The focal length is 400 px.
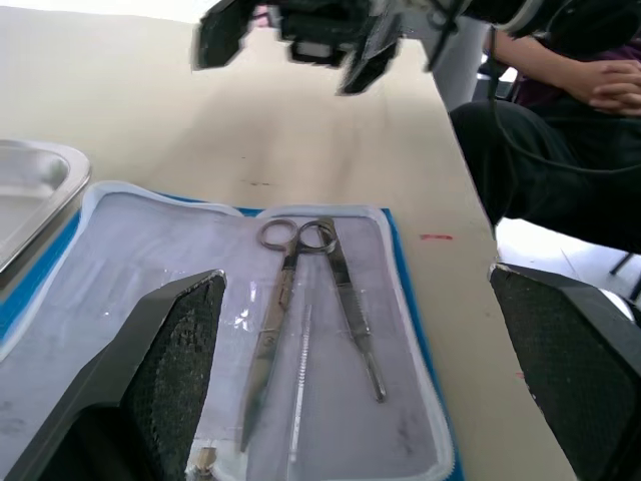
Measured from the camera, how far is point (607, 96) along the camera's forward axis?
78.0 centimetres

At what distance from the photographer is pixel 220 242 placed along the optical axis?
22.0cm

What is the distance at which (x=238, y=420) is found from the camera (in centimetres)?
14.1

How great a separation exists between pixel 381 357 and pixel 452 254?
85 mm

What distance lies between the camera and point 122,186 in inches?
9.37

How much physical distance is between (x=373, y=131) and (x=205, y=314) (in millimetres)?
288

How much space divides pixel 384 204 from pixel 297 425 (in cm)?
15.4

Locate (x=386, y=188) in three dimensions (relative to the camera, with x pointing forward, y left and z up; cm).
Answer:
(27.2, -4.4, 3.5)

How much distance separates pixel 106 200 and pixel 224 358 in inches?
5.39

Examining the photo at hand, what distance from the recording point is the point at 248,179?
0.279m

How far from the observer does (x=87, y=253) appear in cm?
20.4

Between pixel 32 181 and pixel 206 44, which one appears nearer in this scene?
pixel 206 44

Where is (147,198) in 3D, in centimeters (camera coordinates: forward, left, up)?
(23.9, 10.6, 2.5)

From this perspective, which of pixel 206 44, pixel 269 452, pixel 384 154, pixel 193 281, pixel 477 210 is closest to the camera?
pixel 193 281

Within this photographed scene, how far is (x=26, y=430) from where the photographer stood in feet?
0.427

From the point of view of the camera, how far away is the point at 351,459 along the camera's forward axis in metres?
0.132

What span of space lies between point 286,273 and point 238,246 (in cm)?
3.5

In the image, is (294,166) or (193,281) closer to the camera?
(193,281)

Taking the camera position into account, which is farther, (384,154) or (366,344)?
(384,154)

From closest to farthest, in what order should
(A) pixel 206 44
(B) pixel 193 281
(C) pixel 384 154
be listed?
(B) pixel 193 281
(A) pixel 206 44
(C) pixel 384 154

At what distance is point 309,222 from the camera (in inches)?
9.05

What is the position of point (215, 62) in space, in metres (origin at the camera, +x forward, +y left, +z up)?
(0.221, 0.060, 0.100)

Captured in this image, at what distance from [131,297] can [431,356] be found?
13.9 cm
